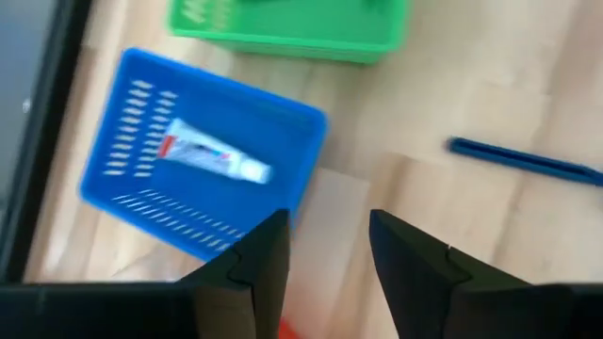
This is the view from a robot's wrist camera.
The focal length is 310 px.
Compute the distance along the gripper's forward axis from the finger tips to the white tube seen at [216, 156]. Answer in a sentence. In the pointing direction, the distance still to close between the jaws and the white tube seen at [216, 156] is 0.126 metres.
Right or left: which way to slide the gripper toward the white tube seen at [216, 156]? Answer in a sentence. To bring the tool in line with the white tube seen at [216, 156], nudge it left.
